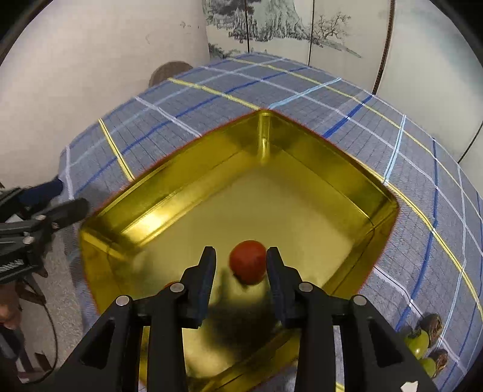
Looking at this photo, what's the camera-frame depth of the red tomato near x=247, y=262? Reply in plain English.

The red tomato near x=247, y=262 lies at roughly 5.1 in from the camera.

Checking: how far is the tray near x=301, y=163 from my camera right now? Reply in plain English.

The range from the camera to the tray near x=301, y=163 is 7.7 in.

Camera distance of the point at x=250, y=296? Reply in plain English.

In camera coordinates, the point at x=250, y=296 has a depth of 5.3 in.

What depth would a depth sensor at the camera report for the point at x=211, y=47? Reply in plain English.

The camera is separated from the point at x=211, y=47 by 47.6 in.

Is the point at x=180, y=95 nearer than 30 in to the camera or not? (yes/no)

yes

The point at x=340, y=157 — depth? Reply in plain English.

From where the picture was taken, the point at x=340, y=157 is about 5.9 in away.

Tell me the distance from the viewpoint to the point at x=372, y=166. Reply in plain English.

The range from the camera to the point at x=372, y=166 is 7.9 in.

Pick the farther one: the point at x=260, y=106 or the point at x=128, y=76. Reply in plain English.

Between the point at x=260, y=106 and the point at x=128, y=76, the object deeper in the scene is the point at x=128, y=76.

